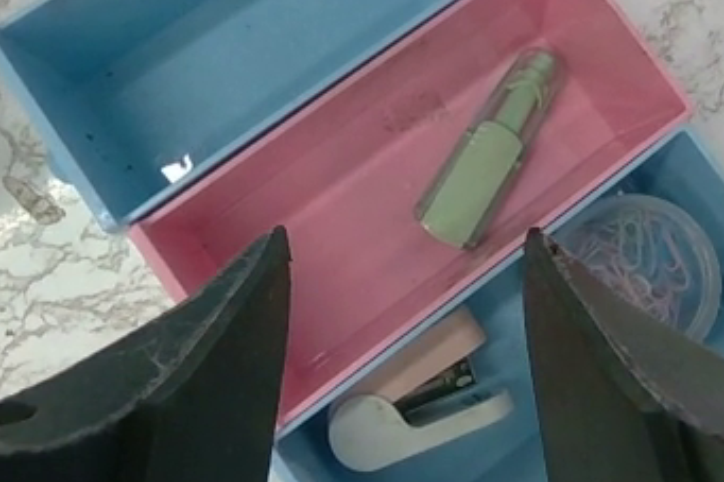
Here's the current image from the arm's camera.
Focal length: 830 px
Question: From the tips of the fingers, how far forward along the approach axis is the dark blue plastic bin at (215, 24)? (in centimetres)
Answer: The dark blue plastic bin at (215, 24): 16.6 cm.

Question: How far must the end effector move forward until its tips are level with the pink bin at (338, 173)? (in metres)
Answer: Roughly 0.120 m ahead of the tips.

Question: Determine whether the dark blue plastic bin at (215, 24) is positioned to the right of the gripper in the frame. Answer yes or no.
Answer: no

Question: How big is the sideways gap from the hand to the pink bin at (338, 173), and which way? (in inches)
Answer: Maybe 1.1 in to the left.

